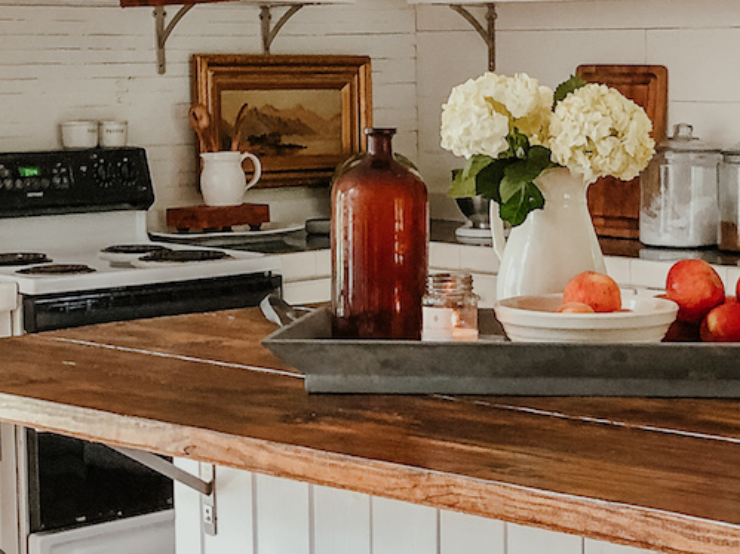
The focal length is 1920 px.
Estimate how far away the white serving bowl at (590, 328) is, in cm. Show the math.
Edges: (496, 318), (677, 314)
True size ≈ 22.5 cm
Size in the image = √((677 − 496)² + (318 − 314)²) = 181 px
Depth = focal length × true size ÷ size in the image = 1920 × 22.5 ÷ 181 = 238.7 cm
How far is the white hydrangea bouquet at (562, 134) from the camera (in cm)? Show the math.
Edges: (441, 140), (653, 140)
True size ≈ 27.8 cm
Size in the image = 653 − 441 = 212 px
Depth = focal length × true size ÷ size in the image = 1920 × 27.8 ÷ 212 = 251.8 cm
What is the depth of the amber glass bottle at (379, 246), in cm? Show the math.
Edges: (379, 128), (379, 338)
True size ≈ 27.8 cm
Size in the image = 338 − 128 = 210 px
Depth = focal length × true size ÷ size in the image = 1920 × 27.8 ÷ 210 = 254.2 cm
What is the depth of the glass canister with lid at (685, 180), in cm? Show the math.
Edges: (682, 125), (677, 250)
True size ≈ 32.9 cm
Size in the image = √((682 − 677)² + (250 − 125)²) = 125 px
Depth = focal length × true size ÷ size in the image = 1920 × 32.9 ÷ 125 = 505.3 cm
